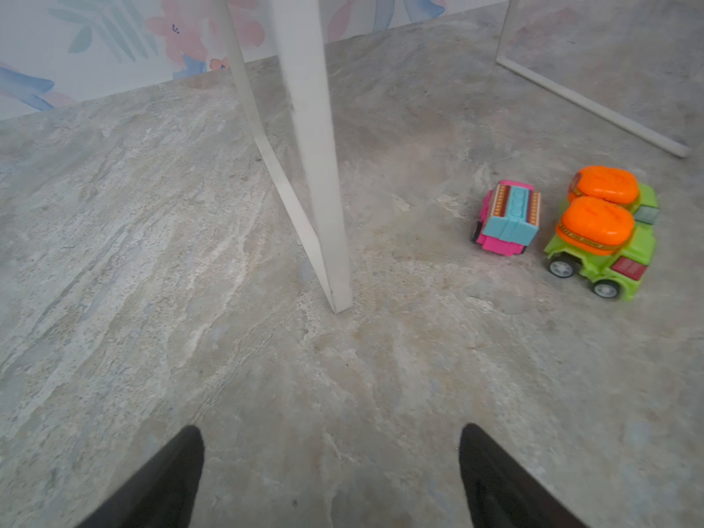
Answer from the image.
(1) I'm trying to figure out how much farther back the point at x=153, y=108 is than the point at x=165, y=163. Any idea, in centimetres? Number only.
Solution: 6.7
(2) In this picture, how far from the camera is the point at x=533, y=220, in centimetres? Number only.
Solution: 17.0
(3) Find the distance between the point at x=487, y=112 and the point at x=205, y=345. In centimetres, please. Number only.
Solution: 30.9
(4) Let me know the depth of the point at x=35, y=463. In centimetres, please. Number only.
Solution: 13.6
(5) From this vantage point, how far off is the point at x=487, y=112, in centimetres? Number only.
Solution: 29.6
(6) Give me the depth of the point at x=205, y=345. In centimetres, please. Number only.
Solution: 17.0
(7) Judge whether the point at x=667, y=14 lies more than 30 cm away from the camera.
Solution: Yes.
